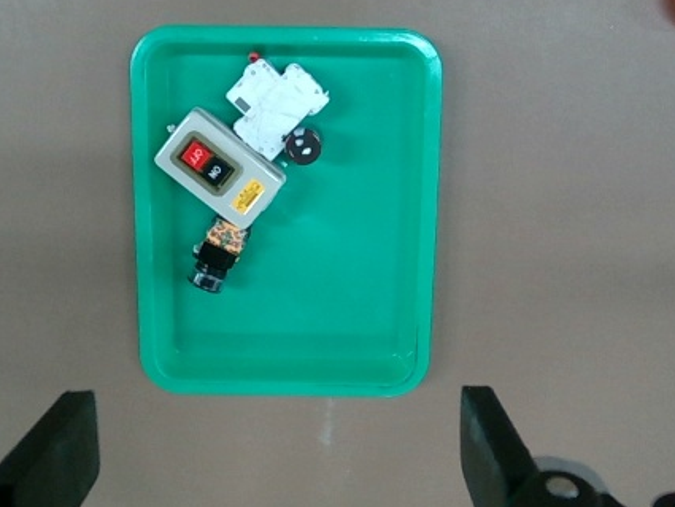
Input: Does the extended centerline of the gripper come within 2 inches of the tray near <321, 312>? Yes or no?
Output: No.
Input: find the forward offset of the tray near <321, 312> from the fingertips along the gripper's axis
In inches, please.
Output: 16.1
